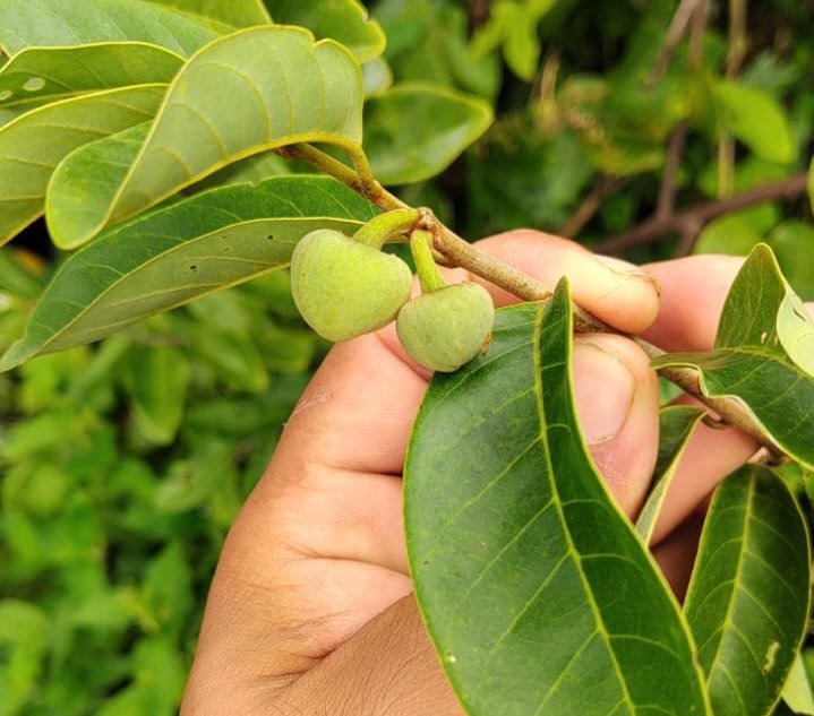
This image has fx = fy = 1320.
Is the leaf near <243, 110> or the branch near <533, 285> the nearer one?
leaf

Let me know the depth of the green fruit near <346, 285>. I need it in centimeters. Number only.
24.3

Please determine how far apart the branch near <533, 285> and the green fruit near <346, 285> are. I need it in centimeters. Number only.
6.0

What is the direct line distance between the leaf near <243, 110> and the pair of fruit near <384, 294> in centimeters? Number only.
4.4

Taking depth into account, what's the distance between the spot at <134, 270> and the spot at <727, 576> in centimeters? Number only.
15.9

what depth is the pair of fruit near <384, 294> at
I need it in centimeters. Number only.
24.7

